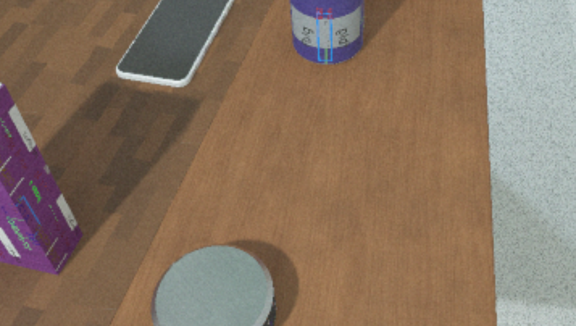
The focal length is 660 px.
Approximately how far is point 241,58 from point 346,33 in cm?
11.6

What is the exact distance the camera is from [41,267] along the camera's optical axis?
54.4 cm

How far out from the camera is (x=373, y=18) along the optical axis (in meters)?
0.717

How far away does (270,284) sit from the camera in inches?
19.35

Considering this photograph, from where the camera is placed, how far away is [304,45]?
66.3 cm

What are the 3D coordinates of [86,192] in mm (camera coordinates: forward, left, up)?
(595, 169, -23)

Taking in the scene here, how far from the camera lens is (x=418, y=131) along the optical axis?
61.2cm

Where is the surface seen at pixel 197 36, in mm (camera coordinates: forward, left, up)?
(701, 93, 133)

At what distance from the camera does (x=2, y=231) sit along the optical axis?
513 mm

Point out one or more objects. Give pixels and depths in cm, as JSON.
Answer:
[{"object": "phone", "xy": [176, 34], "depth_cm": 70.5}]

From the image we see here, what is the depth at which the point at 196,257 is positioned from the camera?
50.8cm

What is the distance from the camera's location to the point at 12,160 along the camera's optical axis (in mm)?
459
